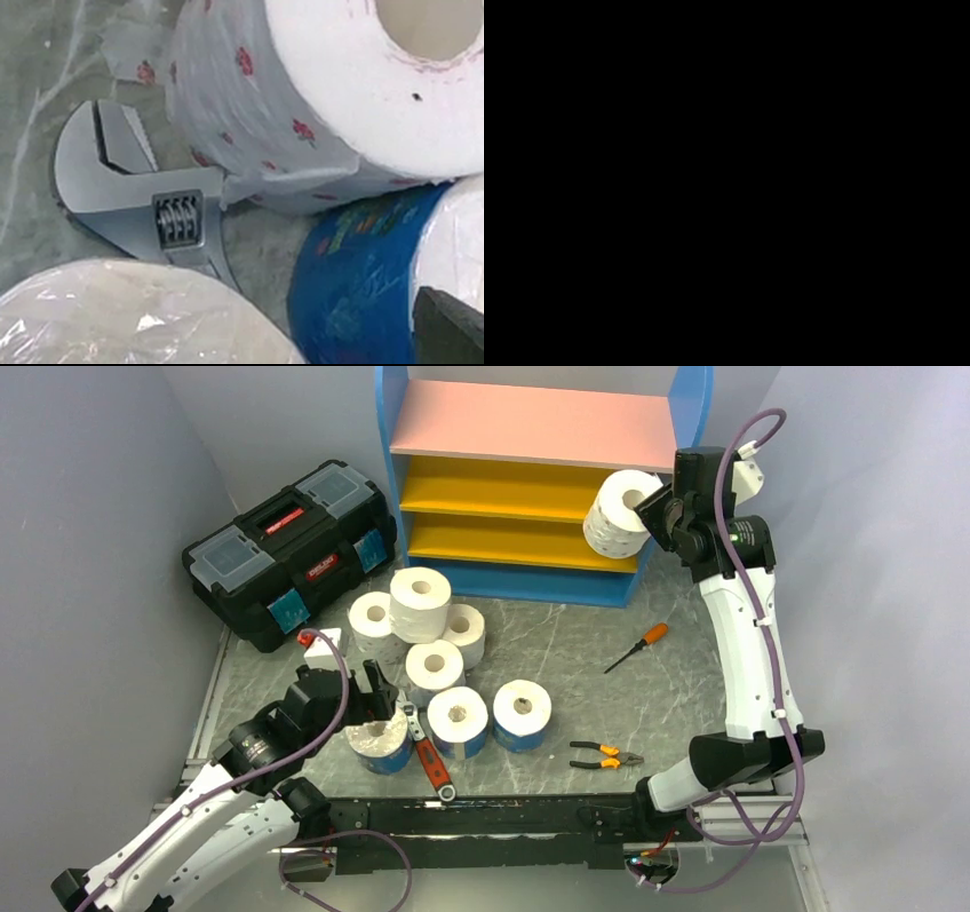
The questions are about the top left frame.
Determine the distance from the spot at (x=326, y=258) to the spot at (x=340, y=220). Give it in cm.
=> Close to 1.7 cm.
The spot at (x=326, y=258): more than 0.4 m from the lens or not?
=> nope
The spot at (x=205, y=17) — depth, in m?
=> Close to 0.272 m.
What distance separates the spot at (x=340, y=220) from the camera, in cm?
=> The depth is 31.2 cm.
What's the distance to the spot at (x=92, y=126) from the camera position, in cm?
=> Depth: 30.2 cm.
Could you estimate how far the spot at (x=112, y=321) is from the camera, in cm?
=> I'd say 20.4 cm.
